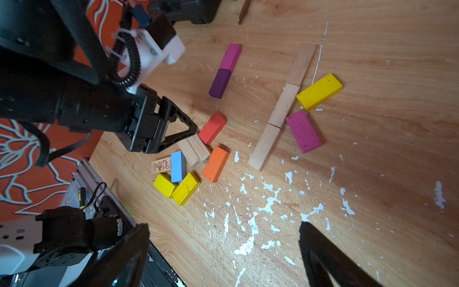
1. Moving the yellow block at [327, 86] toward the magenta block at [233, 51]: is that a move to the left or to the right in this view?
left
2. Which horizontal direction must the purple block at [305, 135] itself travel to be centred in the picture?
left
3. If the gripper's fingertips can go 50 cm, is the red block at [215, 124] too far away to reach in a straight line?
no
4. In the image, does the magenta block at [233, 51] appear up or down from the red block at [215, 124]?
up
